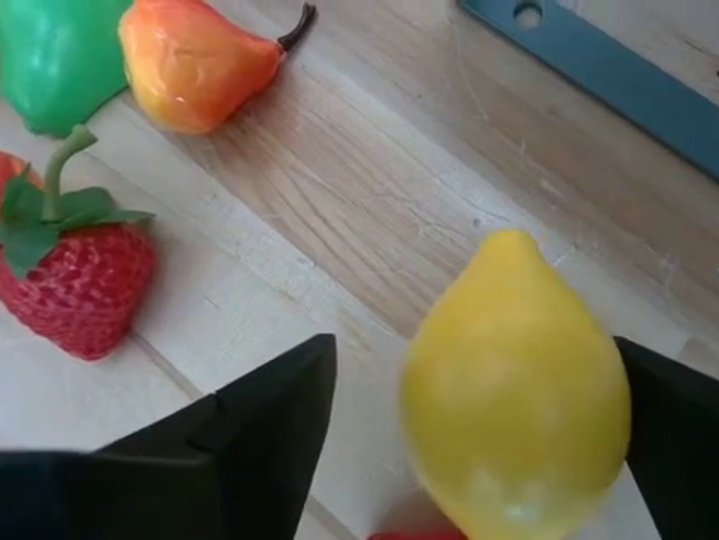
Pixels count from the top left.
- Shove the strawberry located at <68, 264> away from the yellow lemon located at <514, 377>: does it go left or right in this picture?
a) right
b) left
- b)
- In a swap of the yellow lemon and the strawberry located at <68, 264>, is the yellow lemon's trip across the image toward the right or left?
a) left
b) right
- a)
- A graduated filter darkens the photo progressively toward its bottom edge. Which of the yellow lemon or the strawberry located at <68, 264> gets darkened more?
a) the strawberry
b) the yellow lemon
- b)
